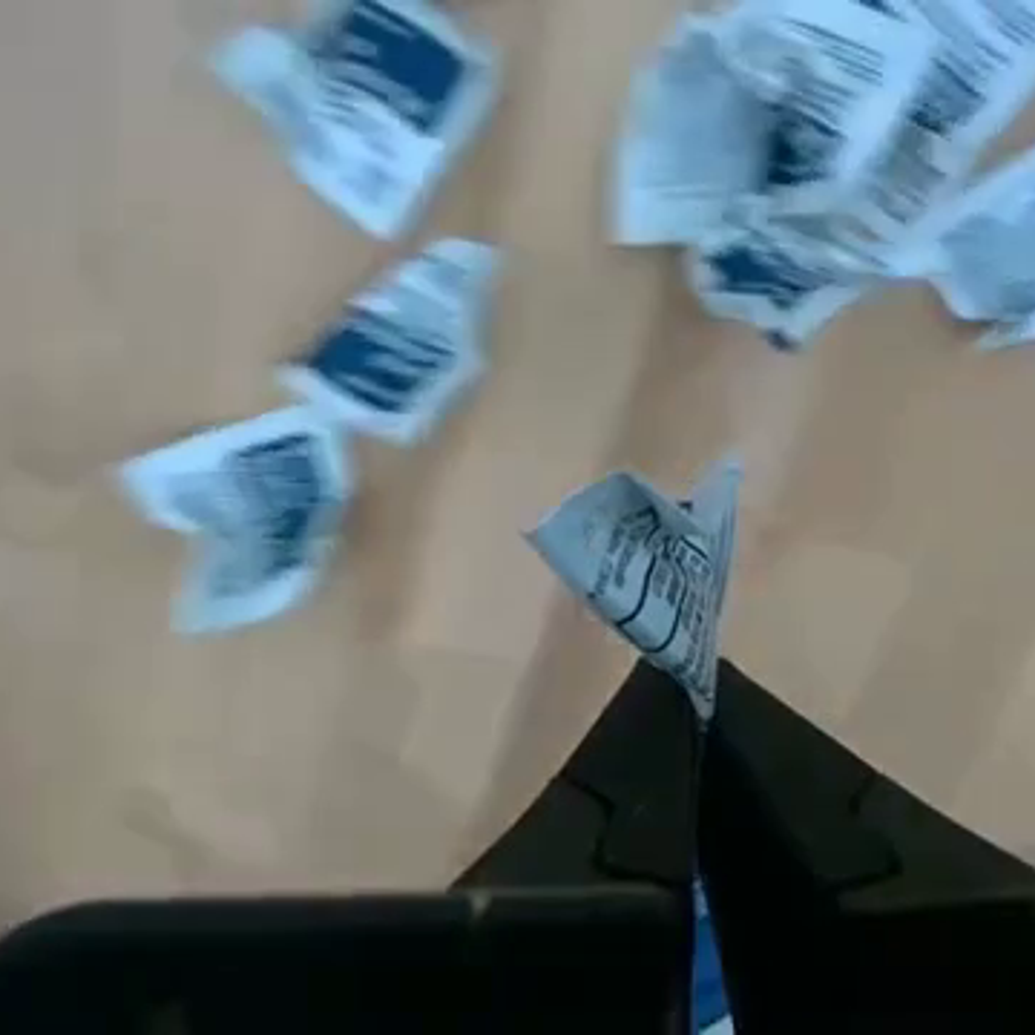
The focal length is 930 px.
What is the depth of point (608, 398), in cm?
21.9
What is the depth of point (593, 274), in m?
0.21
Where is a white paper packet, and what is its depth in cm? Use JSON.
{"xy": [662, 570], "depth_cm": 10.2}
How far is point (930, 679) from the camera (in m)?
0.26
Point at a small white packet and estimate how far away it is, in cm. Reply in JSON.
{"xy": [395, 363], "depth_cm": 20.2}
